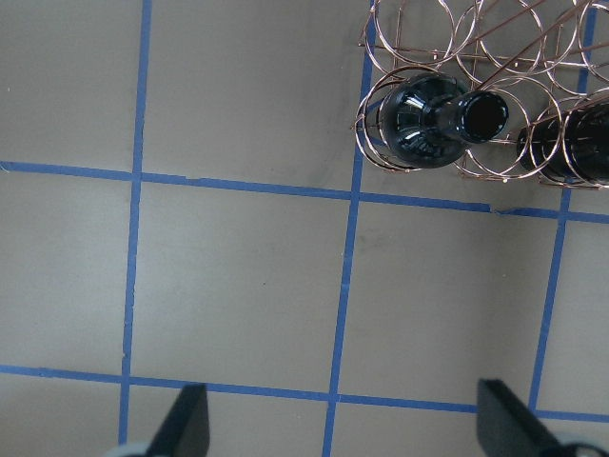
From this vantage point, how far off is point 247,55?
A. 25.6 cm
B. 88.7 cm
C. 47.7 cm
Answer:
C. 47.7 cm
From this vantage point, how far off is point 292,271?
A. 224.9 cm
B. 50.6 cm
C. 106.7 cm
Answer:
B. 50.6 cm
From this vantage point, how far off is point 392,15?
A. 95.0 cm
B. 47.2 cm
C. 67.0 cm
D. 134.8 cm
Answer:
B. 47.2 cm
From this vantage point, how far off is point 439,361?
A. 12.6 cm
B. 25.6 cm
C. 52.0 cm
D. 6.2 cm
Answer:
C. 52.0 cm
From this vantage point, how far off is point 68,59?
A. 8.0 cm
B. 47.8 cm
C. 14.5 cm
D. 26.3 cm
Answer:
B. 47.8 cm
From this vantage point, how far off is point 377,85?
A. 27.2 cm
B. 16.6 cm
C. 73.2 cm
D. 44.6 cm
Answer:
D. 44.6 cm
